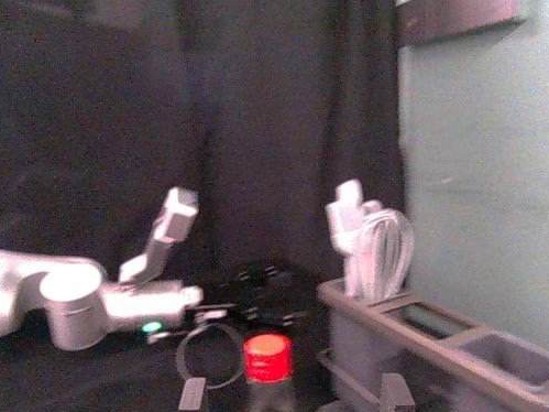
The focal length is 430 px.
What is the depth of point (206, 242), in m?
0.983
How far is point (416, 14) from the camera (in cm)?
91.0
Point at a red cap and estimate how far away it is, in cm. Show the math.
Location: (268, 350)
Edge pixels: (267, 334), (267, 381)
Span in the image = 381 - 334 = 47 px
Physical span: about 3.3 cm
Distance from the camera = focal length * physical span / span in the image = 430 * 3.3 / 47 = 30.2 cm
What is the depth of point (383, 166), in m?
1.045
